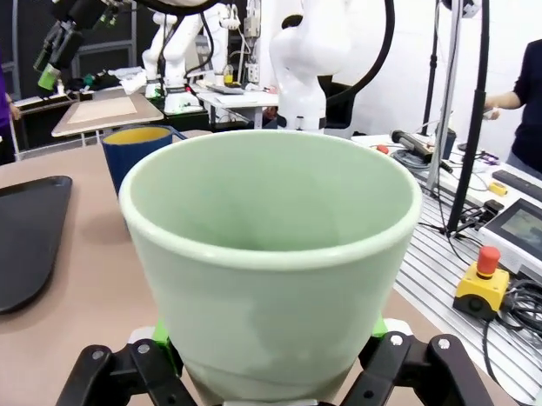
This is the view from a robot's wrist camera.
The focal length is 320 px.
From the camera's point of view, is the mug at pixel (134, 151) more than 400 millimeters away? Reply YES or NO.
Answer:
NO
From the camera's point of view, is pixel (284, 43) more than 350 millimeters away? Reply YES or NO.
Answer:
YES
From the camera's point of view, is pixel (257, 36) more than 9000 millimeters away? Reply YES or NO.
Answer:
NO
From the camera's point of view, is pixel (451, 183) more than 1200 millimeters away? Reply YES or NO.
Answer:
NO
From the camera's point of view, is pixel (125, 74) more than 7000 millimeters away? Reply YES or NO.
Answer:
NO
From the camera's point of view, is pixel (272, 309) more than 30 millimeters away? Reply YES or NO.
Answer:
YES
